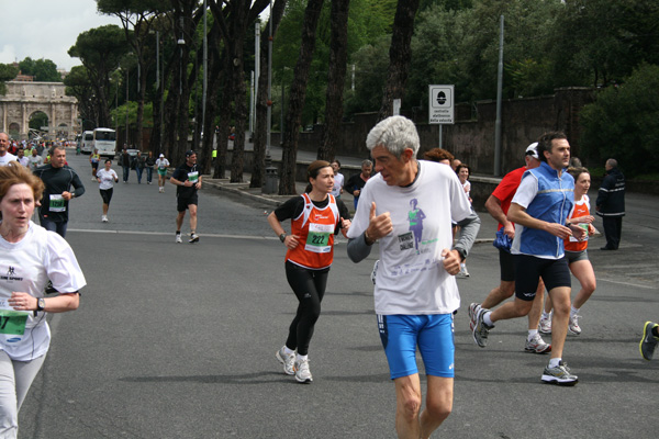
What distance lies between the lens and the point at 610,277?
13.7 meters

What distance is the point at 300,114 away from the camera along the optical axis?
94.0ft

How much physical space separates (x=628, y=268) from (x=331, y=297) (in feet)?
20.8

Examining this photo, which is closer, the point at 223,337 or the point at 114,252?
the point at 223,337

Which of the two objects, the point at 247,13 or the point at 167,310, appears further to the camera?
the point at 247,13

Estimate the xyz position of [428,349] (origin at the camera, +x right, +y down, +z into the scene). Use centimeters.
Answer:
(48, 63, 430)

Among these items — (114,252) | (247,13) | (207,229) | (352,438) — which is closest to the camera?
(352,438)

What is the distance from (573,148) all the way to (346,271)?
2089cm

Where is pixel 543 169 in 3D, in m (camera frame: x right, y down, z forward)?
(1.61, -0.38, 6.72)

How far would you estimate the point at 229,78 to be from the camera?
1657 inches

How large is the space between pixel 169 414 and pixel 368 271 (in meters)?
7.99

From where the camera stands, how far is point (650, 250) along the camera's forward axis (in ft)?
54.9

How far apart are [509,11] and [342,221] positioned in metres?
40.7

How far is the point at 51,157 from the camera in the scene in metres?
11.4

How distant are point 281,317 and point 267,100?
25.0 metres

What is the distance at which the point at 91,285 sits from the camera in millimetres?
10828

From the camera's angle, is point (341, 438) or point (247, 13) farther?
point (247, 13)

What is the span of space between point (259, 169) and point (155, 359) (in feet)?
90.9

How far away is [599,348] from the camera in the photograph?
25.8ft

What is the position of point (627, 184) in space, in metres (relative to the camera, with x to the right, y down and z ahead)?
(9.38, -1.09, 28.09)

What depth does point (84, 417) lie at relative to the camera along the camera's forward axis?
18.1 ft

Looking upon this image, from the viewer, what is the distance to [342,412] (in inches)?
224

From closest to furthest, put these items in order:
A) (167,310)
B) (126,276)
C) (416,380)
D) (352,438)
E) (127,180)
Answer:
(416,380) < (352,438) < (167,310) < (126,276) < (127,180)
